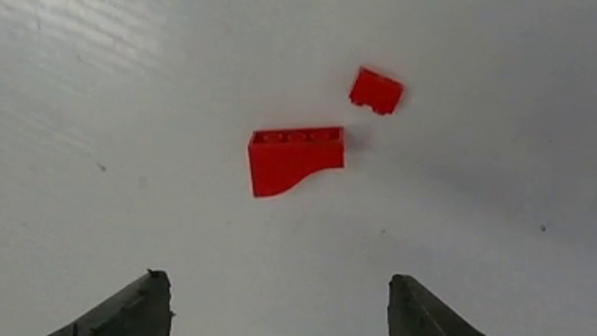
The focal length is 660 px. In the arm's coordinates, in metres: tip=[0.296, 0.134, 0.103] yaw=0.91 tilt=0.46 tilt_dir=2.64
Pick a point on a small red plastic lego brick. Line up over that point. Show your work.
Small red plastic lego brick: pixel (283, 157)
Going straight down, the gripper lands at: (303, 167)
Gap right in the image ≈ -0.006 m
Gap up in the image ≈ 0.003 m
Image right, in the arm's axes = (cos(yaw), sin(yaw)) = (cos(0.91), sin(0.91)) = (0.614, 0.790)
Image up, in the arm's axes = (-sin(yaw), cos(yaw)) = (-0.790, 0.614)
Move = gap right × image right + gap up × image up = -0.006 × (0.614, 0.790) + 0.003 × (-0.790, 0.614) = (-0.006, -0.003) m
Goal = tip + move = (0.296, 0.134) + (-0.006, -0.003) = (0.290, 0.131) m
Distance to move = √((-0.006)² + (-0.003)²) = 0.007 m
Already lined up (within 0.02 m)? 0.007 < 0.02, so yes
